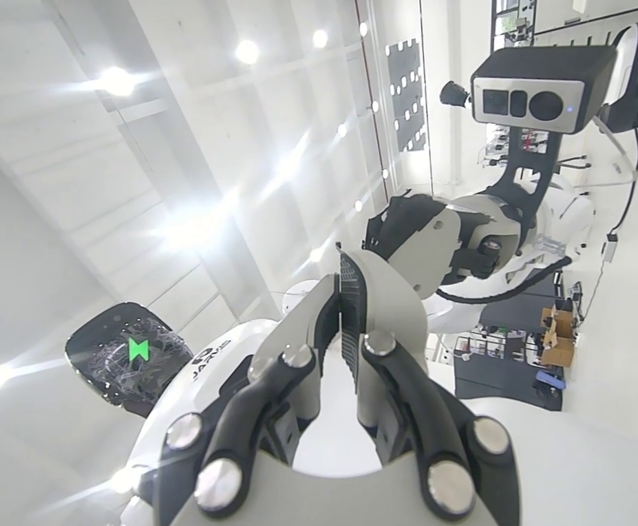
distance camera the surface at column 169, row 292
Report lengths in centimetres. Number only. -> 351.6
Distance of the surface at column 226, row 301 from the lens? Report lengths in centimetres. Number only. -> 436.3
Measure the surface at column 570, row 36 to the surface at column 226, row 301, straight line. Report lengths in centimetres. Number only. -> 470.1
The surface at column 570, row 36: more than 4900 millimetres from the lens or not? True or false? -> false
